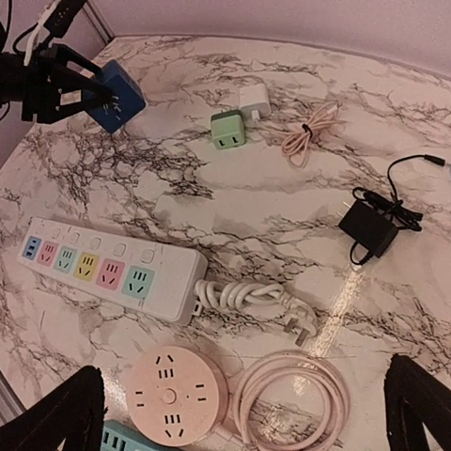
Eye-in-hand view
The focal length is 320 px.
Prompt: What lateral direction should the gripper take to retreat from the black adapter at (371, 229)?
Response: left

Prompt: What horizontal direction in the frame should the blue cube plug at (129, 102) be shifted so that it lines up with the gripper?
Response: right

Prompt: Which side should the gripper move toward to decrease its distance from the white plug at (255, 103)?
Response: right

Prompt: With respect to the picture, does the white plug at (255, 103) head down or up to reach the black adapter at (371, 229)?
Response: down

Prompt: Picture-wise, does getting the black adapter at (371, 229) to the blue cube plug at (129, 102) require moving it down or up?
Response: up

